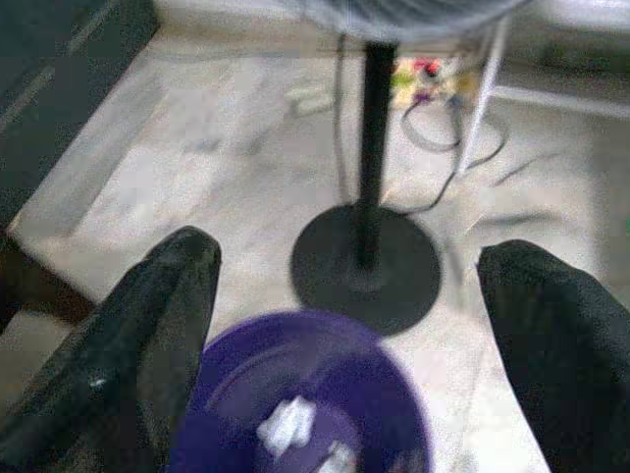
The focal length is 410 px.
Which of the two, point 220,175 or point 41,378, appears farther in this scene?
point 220,175

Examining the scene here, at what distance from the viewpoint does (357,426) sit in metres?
0.60

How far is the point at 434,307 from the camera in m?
0.74

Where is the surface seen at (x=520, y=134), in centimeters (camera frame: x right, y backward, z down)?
(45.7, -91.5, -22.8)

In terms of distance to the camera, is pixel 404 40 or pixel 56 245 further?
pixel 56 245

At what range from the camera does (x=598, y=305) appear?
0.07 m

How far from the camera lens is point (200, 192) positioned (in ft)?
2.98

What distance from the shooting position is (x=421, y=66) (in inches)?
41.16

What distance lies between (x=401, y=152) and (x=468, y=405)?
526mm

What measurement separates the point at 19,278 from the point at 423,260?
2.000 feet

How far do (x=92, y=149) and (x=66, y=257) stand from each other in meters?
0.29

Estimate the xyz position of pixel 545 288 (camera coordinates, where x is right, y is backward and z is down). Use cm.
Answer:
(4.2, -7.4, 0.9)

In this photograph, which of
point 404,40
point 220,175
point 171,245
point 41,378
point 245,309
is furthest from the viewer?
point 220,175

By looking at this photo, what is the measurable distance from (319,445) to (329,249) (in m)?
0.34

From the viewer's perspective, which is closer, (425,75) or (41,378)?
(41,378)

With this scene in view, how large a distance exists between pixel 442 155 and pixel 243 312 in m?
0.54

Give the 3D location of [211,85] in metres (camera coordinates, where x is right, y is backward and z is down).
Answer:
(-0.271, -1.080, -0.396)

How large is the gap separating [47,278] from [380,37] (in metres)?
0.40

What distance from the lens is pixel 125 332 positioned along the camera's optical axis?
0.200 feet

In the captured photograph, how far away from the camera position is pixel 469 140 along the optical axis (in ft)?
2.74

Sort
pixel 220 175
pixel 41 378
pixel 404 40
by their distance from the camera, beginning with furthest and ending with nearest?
pixel 220 175, pixel 404 40, pixel 41 378

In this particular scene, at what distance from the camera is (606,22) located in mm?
572

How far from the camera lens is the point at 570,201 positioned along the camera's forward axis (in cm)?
83.0
